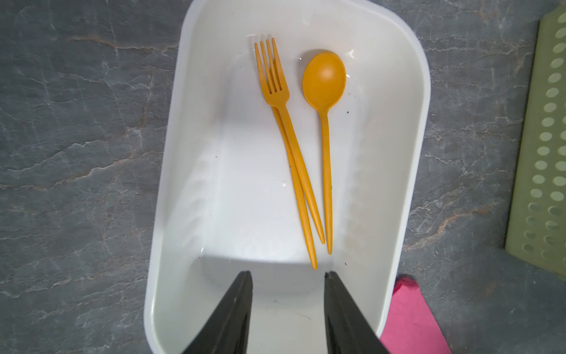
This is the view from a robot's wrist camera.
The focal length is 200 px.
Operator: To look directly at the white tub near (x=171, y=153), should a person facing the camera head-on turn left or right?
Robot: Right
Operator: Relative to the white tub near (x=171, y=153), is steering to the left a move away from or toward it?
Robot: Toward
